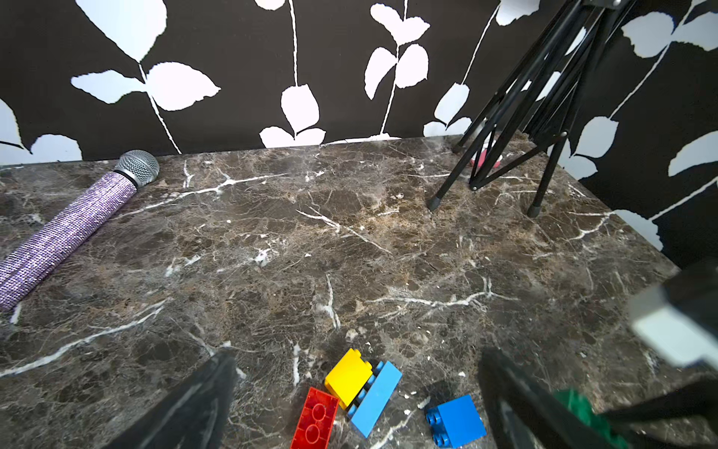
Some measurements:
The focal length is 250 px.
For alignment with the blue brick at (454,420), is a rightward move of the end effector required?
Yes

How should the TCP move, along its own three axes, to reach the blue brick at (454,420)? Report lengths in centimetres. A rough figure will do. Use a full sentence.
The TCP reaches the blue brick at (454,420) after a tool-frame translation of 10 centimetres right, 19 centimetres down and 7 centimetres forward.

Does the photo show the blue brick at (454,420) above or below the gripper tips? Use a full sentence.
The blue brick at (454,420) appears below the gripper tips in the photo.

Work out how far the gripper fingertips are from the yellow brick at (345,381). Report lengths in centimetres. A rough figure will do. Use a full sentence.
The straight-line distance between the gripper tips and the yellow brick at (345,381) is 19 centimetres.

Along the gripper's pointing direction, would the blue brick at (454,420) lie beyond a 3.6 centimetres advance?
Yes

